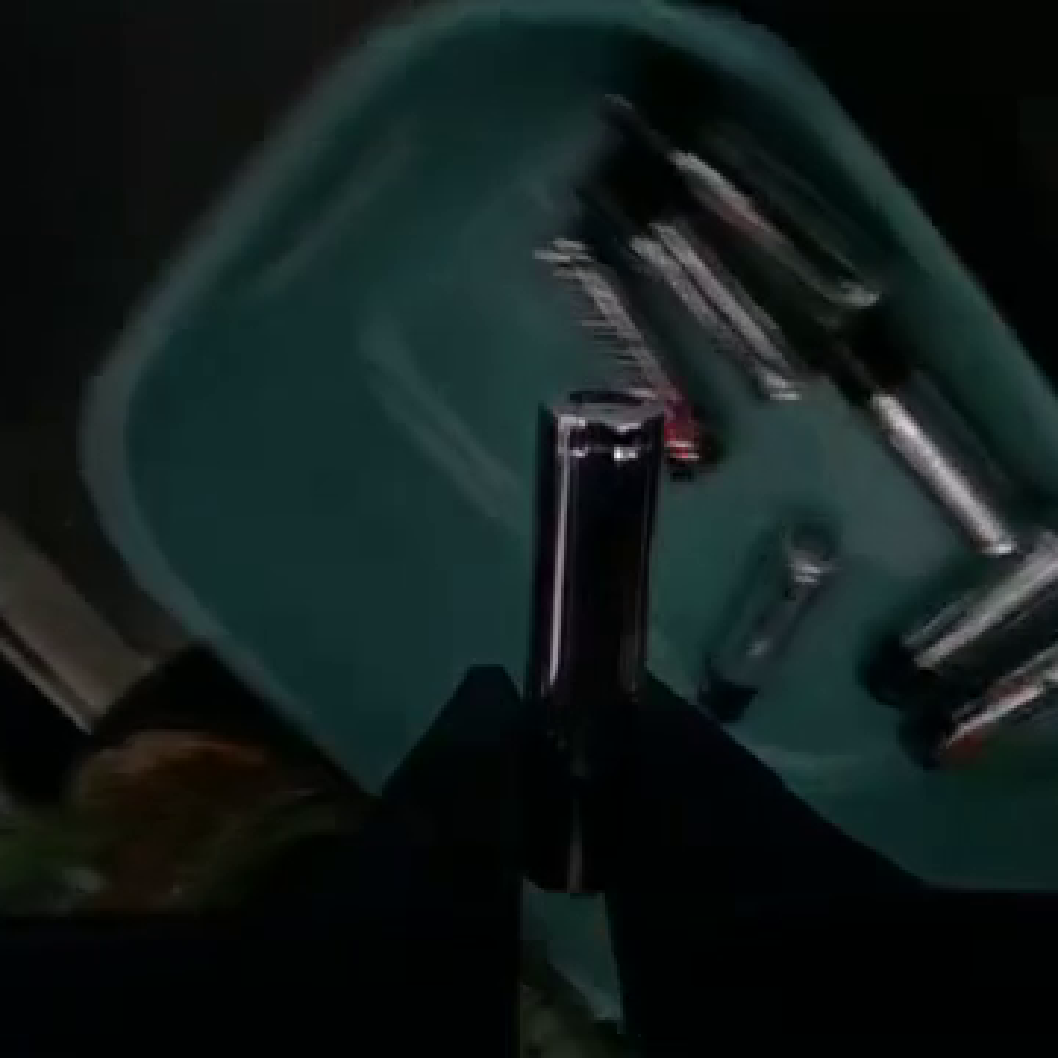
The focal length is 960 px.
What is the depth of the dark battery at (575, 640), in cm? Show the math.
Physical span: about 1.0 cm
Opposite edges: (529, 638), (646, 645)
Apparent span = sqrt((646 - 529)^2 + (645 - 638)^2) = 117 px
Distance = focal length * physical span / apparent span = 960 * 1.0 / 117 = 8.2 cm
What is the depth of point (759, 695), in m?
0.183
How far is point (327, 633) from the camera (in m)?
0.150
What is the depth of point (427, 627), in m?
0.163
